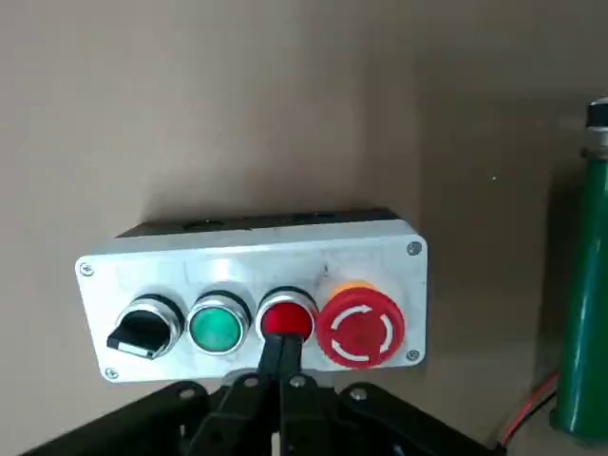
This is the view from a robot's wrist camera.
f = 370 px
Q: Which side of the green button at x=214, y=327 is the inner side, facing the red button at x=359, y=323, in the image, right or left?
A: right
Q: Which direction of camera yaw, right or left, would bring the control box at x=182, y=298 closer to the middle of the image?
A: left
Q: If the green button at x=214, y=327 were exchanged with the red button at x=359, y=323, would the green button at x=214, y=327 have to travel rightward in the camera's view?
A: yes
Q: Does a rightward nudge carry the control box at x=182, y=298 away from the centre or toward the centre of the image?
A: toward the centre
